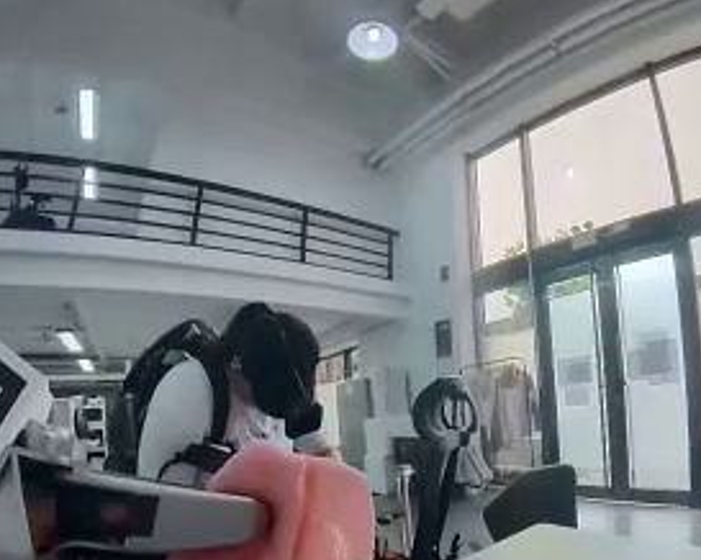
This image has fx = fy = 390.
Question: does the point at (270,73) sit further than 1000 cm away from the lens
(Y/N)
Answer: N

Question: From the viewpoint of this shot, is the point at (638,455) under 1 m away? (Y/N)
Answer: N

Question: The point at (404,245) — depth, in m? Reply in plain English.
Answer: In camera coordinates, the point at (404,245) has a depth of 5.185 m.

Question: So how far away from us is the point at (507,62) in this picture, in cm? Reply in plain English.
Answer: The point at (507,62) lies at roughly 374.6 cm from the camera.

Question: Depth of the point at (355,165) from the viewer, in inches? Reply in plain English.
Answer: In this image, the depth of the point at (355,165) is roughly 213.8 in.

